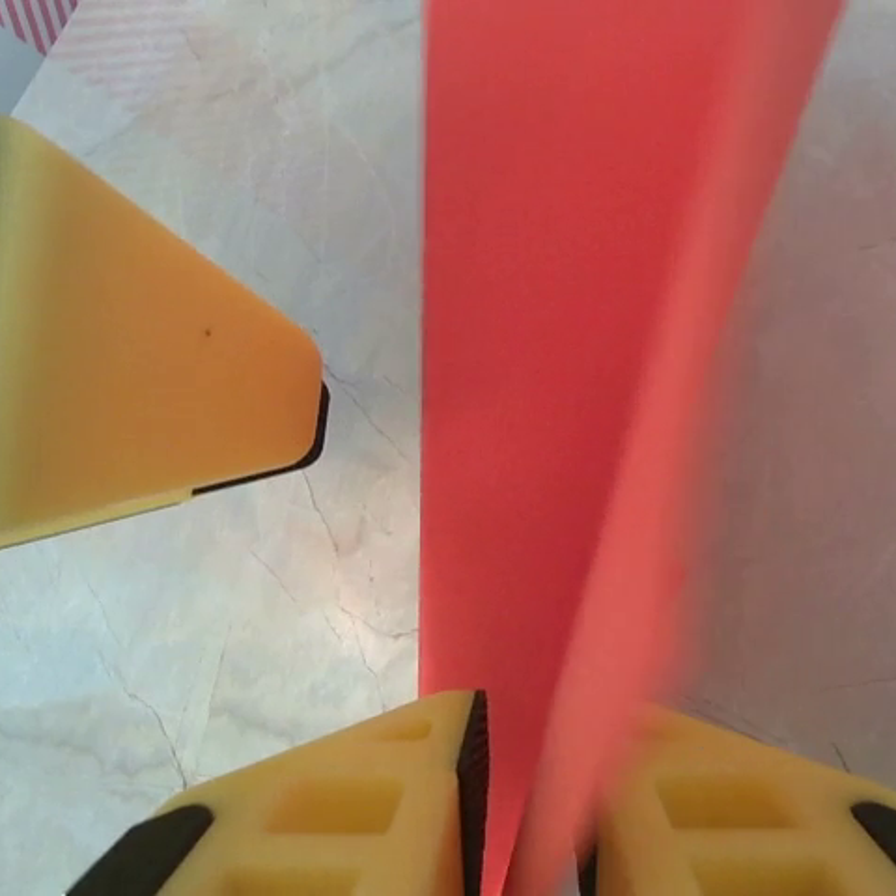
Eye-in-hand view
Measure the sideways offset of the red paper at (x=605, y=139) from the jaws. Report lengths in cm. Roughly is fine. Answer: Right 2cm.
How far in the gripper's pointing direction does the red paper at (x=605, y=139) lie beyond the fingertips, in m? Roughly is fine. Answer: 0.11m.
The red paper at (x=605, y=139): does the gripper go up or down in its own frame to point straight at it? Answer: Up.
